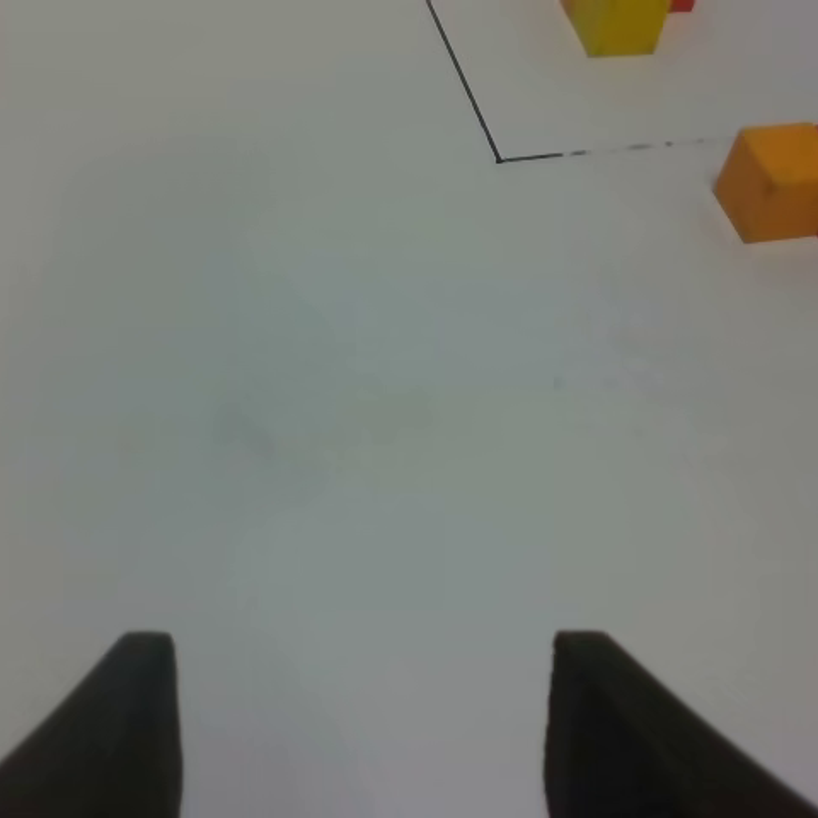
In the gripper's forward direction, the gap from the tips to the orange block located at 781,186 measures 0.394 metres.
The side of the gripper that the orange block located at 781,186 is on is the right.
